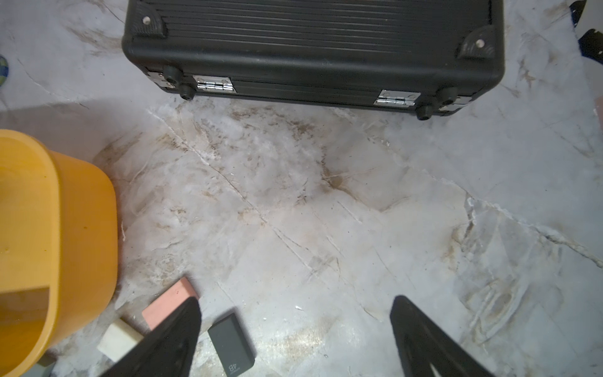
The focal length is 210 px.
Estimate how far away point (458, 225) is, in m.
0.205
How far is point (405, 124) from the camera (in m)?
0.215
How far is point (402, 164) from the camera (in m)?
0.211
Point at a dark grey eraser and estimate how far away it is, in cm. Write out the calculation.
Pixel: (231, 344)
Edges: (216, 351), (246, 337)
Apparent size = sqrt((246 - 216)^2 + (351 - 337)^2) = 33 px
Physical size: about 2.8 cm
Depth = focal length * physical size / apparent size = 210 * 2.8 / 33 = 17.8 cm
